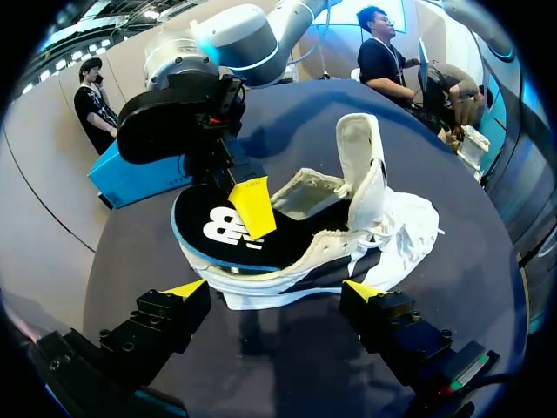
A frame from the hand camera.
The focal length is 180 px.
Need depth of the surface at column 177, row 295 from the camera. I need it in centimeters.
Roughly 6.9 cm from the viewpoint.

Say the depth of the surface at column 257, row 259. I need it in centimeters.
I'd estimate 12.2 cm.

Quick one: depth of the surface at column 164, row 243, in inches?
Estimated at 10.8 in.

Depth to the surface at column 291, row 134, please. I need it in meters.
Looks like 0.407 m.

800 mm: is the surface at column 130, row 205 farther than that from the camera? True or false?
False.

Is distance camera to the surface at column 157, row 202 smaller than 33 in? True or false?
True.

